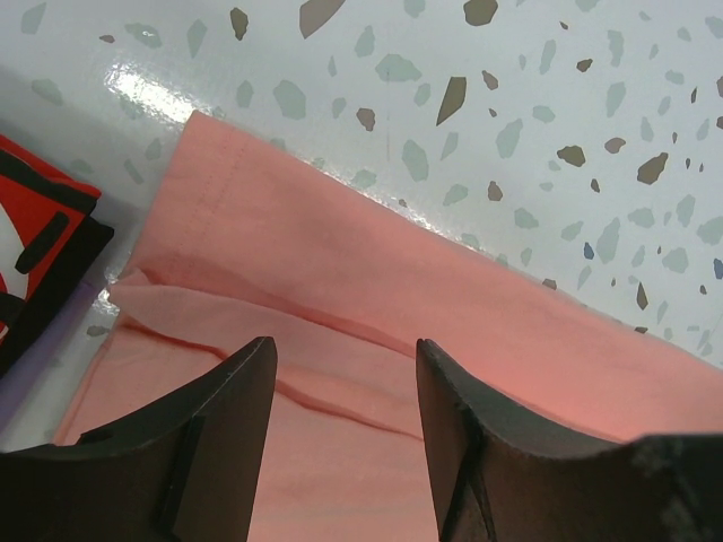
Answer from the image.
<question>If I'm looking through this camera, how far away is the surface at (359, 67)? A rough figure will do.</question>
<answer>20 cm.</answer>
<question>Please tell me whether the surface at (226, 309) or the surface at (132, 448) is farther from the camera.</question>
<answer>The surface at (226, 309).</answer>
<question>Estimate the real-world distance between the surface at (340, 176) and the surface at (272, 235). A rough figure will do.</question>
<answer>4 cm.</answer>
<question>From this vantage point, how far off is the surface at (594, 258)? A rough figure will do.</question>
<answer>26 cm.</answer>
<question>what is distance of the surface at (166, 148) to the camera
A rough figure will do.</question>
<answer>19 cm.</answer>
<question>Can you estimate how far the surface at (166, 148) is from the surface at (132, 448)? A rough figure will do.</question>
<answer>16 cm.</answer>
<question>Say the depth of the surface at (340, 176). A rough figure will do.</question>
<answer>21 cm.</answer>
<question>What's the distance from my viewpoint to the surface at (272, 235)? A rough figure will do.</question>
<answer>20 cm.</answer>
